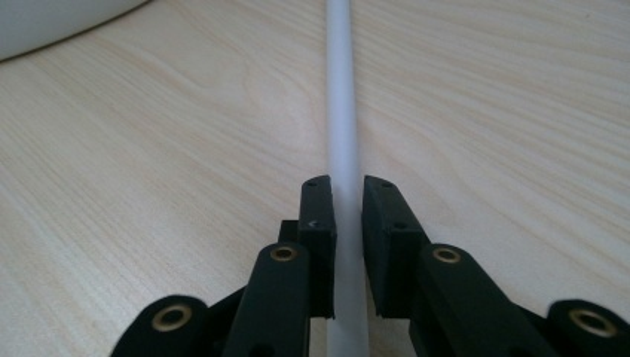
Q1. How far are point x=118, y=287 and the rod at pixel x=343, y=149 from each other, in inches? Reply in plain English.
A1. The distance separating point x=118, y=287 and the rod at pixel x=343, y=149 is roughly 3.6 inches.

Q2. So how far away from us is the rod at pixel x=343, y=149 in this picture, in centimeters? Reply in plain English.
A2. The rod at pixel x=343, y=149 has a depth from the camera of 11.3 centimeters.

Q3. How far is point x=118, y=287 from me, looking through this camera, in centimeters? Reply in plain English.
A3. The camera sees point x=118, y=287 at a depth of 11.2 centimeters.

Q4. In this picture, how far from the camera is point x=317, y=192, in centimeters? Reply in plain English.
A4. Point x=317, y=192 is at a depth of 8.9 centimeters.

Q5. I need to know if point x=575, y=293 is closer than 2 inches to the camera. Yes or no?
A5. No

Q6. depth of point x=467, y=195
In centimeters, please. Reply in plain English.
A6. Along the camera's viewing axis, point x=467, y=195 is 12.5 centimeters out.

